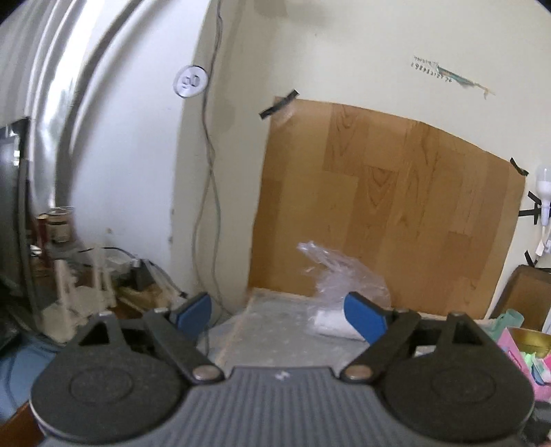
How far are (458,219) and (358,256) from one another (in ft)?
0.95

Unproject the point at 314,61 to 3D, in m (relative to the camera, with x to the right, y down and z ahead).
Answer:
(0.079, -0.418, 0.512)

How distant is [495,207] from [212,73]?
2.694 feet

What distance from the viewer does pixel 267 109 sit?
56.4cm

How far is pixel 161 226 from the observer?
0.55m

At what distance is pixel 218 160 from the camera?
2.033 feet

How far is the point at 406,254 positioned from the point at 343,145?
315mm

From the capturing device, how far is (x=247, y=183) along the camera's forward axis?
2.052 feet

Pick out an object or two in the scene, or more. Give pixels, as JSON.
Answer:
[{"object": "pink box", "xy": [523, 357]}]

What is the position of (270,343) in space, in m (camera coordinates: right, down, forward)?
(-0.025, 0.238, 0.514)

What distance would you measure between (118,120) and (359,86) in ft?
1.96

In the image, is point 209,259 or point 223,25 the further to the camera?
point 209,259

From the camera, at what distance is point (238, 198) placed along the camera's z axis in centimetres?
64.0

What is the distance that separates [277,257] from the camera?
2.176 ft

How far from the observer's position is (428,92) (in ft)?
1.57

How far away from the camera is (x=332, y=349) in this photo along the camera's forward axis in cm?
51.8

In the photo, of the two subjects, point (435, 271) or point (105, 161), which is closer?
point (105, 161)
